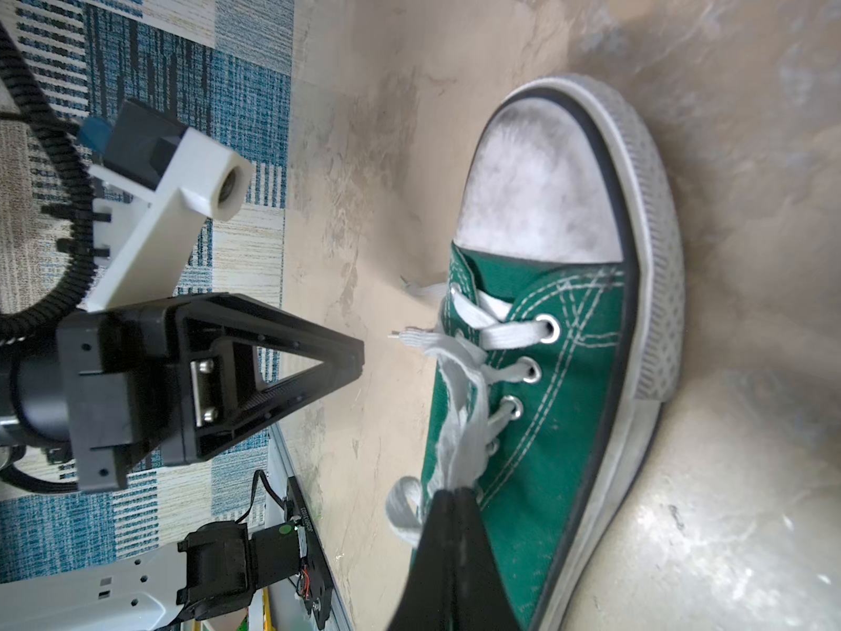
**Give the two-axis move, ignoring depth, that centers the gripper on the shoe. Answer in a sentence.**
The horizontal and vertical correction to target the shoe is 34 mm to the right and 28 mm up.

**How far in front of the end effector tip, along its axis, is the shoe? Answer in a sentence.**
Moving straight along its axis, the tool tip reaches the level of the shoe after 36 mm.

